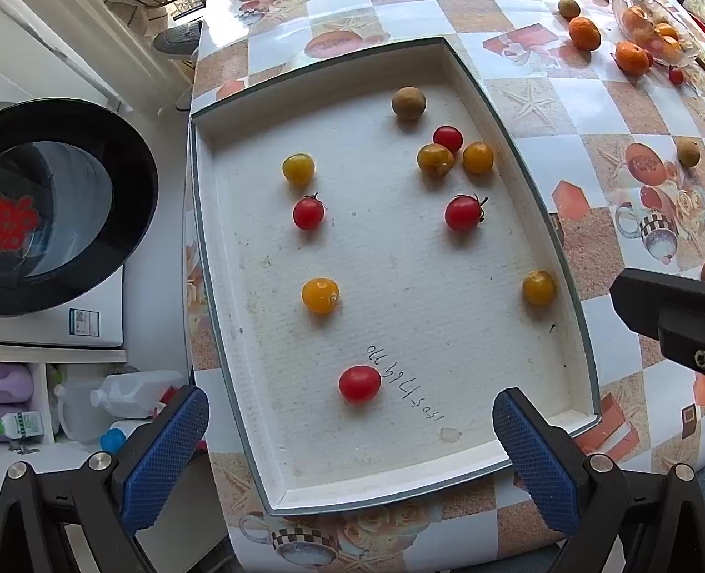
Using depth, how far is the green stem at [481, 203] from the counter at [529, 94]? Answer: 12.5 cm
Give the depth of the green stem at [481, 203] relative to the camera. Answer: 20.6 cm
Estimate, in the real 3D scene, the distance from the point at [584, 445] to the white tray at [235, 266]. Answer: 27.7 cm
Compute the depth of the point at [290, 137] in camera coordinates. Answer: 24.2 cm
Compute the depth of the counter at [529, 94] in camera coordinates. Answer: 22.5 cm
